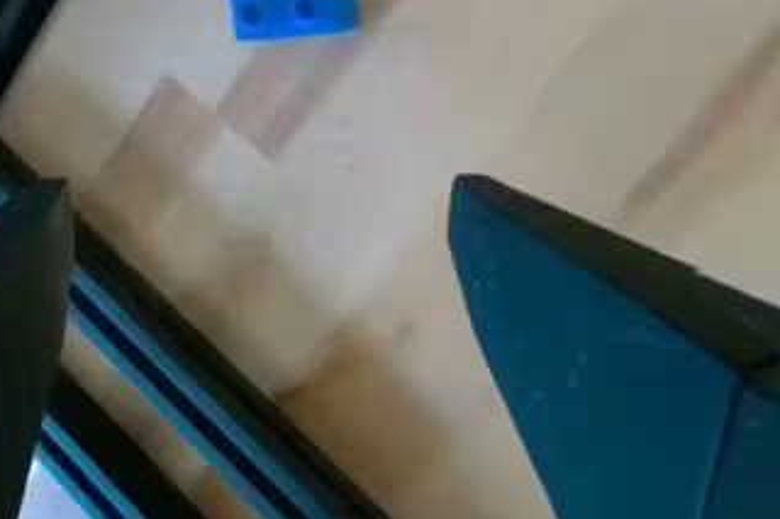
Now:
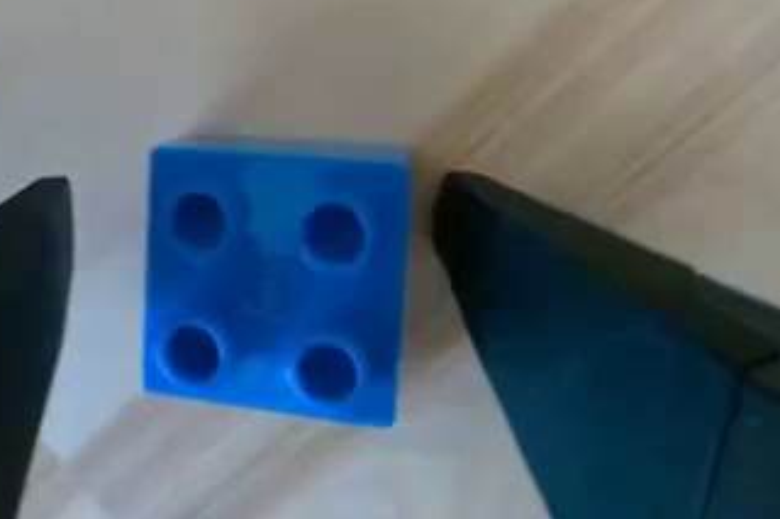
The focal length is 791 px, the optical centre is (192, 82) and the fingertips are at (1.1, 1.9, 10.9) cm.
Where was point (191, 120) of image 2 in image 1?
out of view
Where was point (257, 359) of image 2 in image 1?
[280, 10]
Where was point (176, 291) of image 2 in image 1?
out of view
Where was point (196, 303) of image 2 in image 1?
out of view
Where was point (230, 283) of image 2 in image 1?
out of view
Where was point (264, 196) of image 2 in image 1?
out of view
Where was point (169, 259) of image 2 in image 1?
out of view
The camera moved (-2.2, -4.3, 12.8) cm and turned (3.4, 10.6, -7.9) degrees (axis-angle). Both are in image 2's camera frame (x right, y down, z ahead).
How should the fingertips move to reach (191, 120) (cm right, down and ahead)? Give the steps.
Match in image 1: out of view, so can't triangulate
Depth by eye ≈ 12.5 cm
Right of the camera = (x − centre x) × depth ÷ focal length = (191 − 192) × 12.5 ÷ 791 = 0.0 cm
Down from the camera = (y − centre y) × depth ÷ focal length = (120 − 82) × 12.5 ÷ 791 = 0.6 cm
From the fingertips = (right, down, depth) − fingertips = (0.0, 0.6, 12.5) − (1.1, 1.9, 10.9) = (-1.1, -1.3, 1.6) cm
If I closed now, would that point be between the fingertips? no
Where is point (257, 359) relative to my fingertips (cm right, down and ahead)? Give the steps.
Match in image 1: (280, 10)
Lens distortion: small
Corrected for the turn = (280, 10) rotated by (-3.4, -10.6, 7.9) degrees = (139, 60)
Shift in y = 60 − 359 = -299 px
Pixels from centre = 60 − 82 = -22 px
Depth = (focal length × move down − pixels from centre × move ahead) ÷ shift = (791 × (-4.3) − (-22) × 12.8) ÷ (-299) = (-3401.3 − (-281.6)) ÷ (-299) = -3119.7 ÷ (-299) = 10.4 cm
Right of the camera = (x − centre x) × depth ÷ focal length = (257 − 192) × 10.4 ÷ 791 = 0.9 cm
Down from the camera = (y − centre y) × depth ÷ focal length = (359 − 82) × 10.4 ÷ 791 = 3.6 cm
From the fingertips = (right, down, depth) − fingertips = (0.9, 3.6, 10.4) − (1.1, 1.9, 10.9) = (-0.2, 1.7, -0.5) cm
If I closed now, would that point be between the fingertips? maybe
